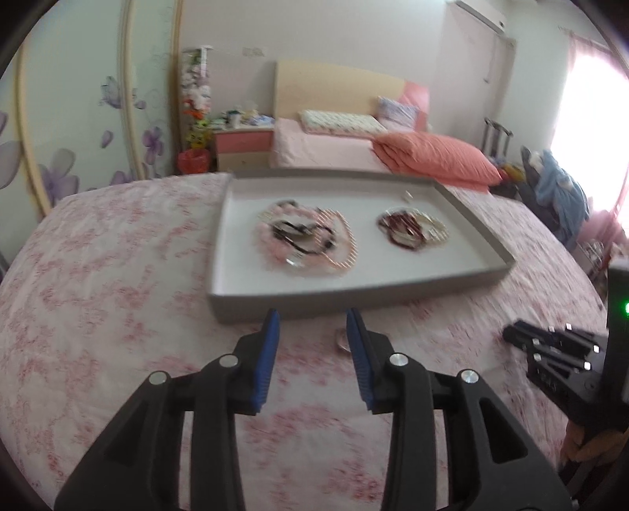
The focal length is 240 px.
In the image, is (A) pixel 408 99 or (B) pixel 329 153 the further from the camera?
(A) pixel 408 99

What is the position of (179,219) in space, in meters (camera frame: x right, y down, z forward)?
(-0.161, -0.044, 0.257)

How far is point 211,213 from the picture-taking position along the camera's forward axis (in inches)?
10.72

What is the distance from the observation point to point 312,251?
8.47 inches

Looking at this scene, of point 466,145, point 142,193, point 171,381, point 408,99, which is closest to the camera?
point 171,381

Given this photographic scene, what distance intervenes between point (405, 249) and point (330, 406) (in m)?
0.188

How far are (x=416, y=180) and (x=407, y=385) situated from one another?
1.192 feet

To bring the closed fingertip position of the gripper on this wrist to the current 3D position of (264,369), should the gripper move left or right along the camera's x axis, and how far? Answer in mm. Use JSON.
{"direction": "left", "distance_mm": 17}

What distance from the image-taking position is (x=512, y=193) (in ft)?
5.636

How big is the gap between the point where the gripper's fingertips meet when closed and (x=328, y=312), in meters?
0.053

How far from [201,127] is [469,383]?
83.08 inches

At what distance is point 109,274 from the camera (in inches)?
7.20

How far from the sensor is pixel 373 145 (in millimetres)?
1459

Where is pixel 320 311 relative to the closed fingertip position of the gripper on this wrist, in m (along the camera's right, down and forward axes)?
(0.005, 0.006, 0.048)

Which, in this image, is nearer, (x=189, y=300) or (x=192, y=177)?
(x=189, y=300)

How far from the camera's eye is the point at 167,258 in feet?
0.691

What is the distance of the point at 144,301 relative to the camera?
17.0 cm

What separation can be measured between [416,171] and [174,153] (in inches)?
75.11

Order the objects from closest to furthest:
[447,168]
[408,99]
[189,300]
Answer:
[189,300] → [447,168] → [408,99]

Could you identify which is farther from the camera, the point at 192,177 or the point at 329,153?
the point at 329,153

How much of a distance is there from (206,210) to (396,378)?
0.280 metres

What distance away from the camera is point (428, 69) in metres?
1.670

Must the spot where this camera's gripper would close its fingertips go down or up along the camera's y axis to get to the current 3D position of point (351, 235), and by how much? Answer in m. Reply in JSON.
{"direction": "up", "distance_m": 0.057}

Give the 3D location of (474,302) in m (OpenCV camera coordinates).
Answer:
(0.170, 0.049, 0.210)

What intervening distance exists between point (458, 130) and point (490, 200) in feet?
8.391

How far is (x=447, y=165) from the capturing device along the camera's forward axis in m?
1.050

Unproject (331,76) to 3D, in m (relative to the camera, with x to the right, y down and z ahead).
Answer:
(0.155, -1.539, 1.645)
